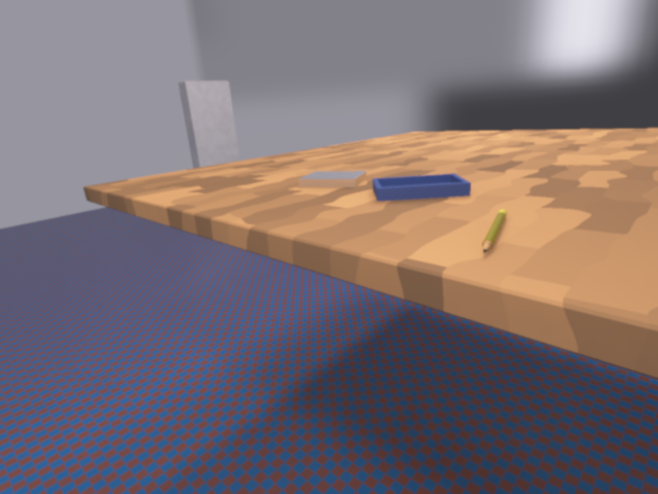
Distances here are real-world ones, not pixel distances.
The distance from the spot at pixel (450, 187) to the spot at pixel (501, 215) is 123 millimetres.
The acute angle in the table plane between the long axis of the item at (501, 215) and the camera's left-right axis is 61°.
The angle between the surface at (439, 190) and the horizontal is 89°.
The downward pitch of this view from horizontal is 19°.
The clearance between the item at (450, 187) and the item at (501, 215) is 99 millimetres.
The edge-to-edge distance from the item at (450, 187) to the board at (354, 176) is 37 millimetres.
